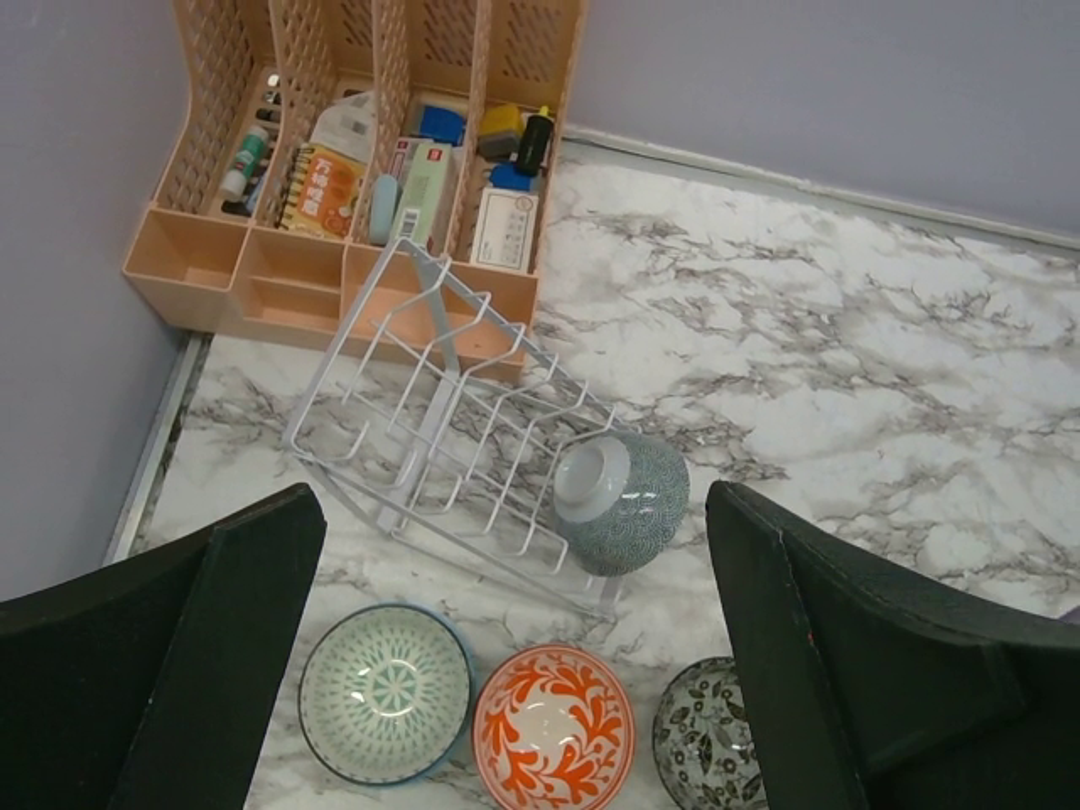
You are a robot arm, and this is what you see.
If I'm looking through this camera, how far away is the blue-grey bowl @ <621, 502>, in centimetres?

46 cm

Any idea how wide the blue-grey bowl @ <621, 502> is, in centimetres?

9 cm

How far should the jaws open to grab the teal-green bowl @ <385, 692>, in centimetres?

12 cm

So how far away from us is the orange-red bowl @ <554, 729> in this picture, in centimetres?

50 cm

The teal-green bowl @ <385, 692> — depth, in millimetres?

495 mm

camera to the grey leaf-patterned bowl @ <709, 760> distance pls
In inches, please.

20 in

